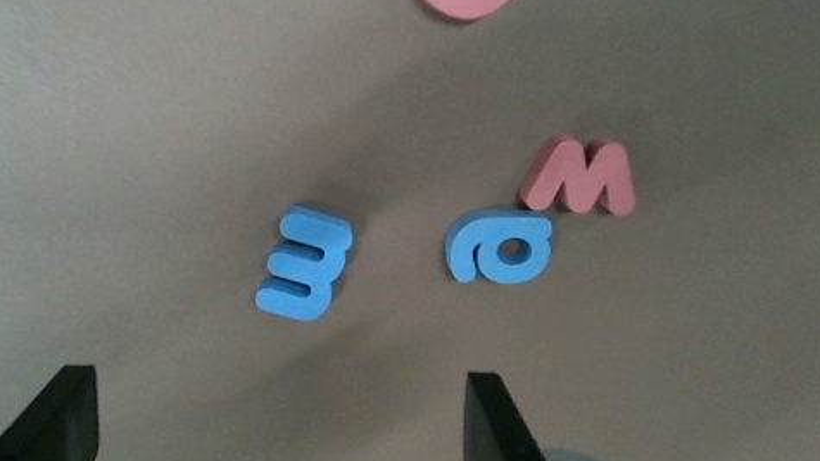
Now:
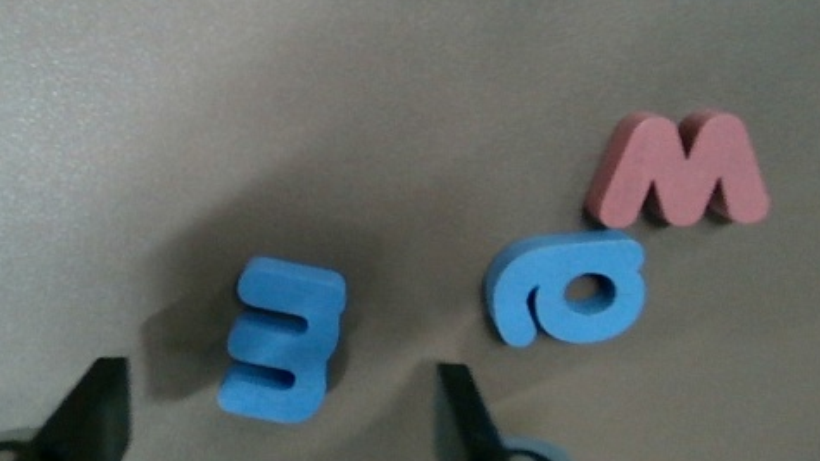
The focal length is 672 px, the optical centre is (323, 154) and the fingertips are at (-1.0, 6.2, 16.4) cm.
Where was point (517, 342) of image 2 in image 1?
[462, 279]
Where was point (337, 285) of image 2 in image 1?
[346, 230]
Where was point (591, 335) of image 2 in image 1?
[512, 279]
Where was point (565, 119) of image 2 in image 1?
[512, 134]
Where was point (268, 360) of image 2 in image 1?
[294, 277]
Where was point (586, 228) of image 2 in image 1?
[516, 208]
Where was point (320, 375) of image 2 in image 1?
[328, 290]
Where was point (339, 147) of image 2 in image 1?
[358, 135]
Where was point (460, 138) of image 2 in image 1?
[441, 139]
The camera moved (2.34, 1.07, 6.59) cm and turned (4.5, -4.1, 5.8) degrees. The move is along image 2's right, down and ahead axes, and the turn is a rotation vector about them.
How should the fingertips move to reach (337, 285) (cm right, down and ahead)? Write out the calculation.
Match in image 1: (346, 230)
Lens distortion: small
With the camera's turn undone = (346, 230) rotated by (-4.5, 4.1, -5.8) degrees = (405, 279)
Disparity in x = 405 - 337 = 68 px
Pixels from centre = 405 - 323 = 82 px
Depth = (focal length * move right - pixels from centre * move ahead) / disparity = (672 * 2.34 - 82 * 6.59) / 68 = (1572.48 - 540.38) / 68 = 1032.1 / 68 = 15.2 cm
Right of the camera = (x - centre x) * depth / focal length = (337 - 323) * 15.2 / 672 = 0.3 cm
Down from the camera = (y - centre y) * depth / focal length = (285 - 154) * 15.2 / 672 = 3.0 cm
From the fingertips = (right, down, depth) - fingertips = (0.3, 3.0, 15.2) - (-1.0, 6.2, 16.4) = (1.3, -3.2, -1.2) cm
Would closing now pinch that exact spot? no
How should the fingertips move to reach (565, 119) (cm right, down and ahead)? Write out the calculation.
Match in image 1: (512, 134)
Lens distortion: small
With the camera's turn undone = (512, 134) rotated by (-4.5, 4.1, -5.8) degrees = (565, 165)
Disparity in y = 165 - 119 = 46 px
Pixels from centre = 165 - 154 = 11 px
Depth = (focal length * move down - pixels from centre * move ahead) / disparity = (672 * 1.07 - 11 * 6.59) / 46 = (719.04 - 72.49) / 46 = 646.55 / 46 = 14.1 cm
Right of the camera = (x - centre x) * depth / focal length = (565 - 323) * 14.1 / 672 = 5.1 cm
Down from the camera = (y - centre y) * depth / focal length = (119 - 154) * 14.1 / 672 = -0.7 cm
From the fingertips = (right, down, depth) - fingertips = (5.1, -0.7, 14.1) - (-1.0, 6.2, 16.4) = (6.1, -6.9, -2.3) cm
Would closing now pinch that exact spot? no
